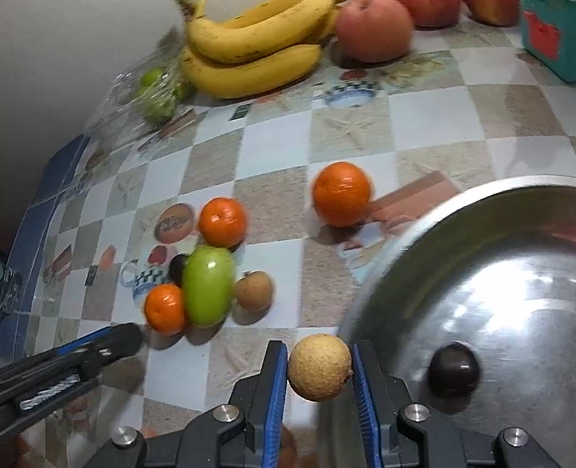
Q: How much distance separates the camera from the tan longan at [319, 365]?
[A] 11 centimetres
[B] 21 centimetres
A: A
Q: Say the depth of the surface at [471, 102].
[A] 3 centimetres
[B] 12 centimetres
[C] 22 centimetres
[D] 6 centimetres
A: C
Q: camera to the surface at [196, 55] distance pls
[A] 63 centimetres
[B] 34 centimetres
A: B
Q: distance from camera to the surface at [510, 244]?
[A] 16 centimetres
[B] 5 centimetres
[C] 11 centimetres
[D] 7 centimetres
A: A
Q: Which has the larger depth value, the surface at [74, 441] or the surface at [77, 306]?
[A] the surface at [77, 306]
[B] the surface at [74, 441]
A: A
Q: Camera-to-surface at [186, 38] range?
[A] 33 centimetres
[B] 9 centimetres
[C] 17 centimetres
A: A
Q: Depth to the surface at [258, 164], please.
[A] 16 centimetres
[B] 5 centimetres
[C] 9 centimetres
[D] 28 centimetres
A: D
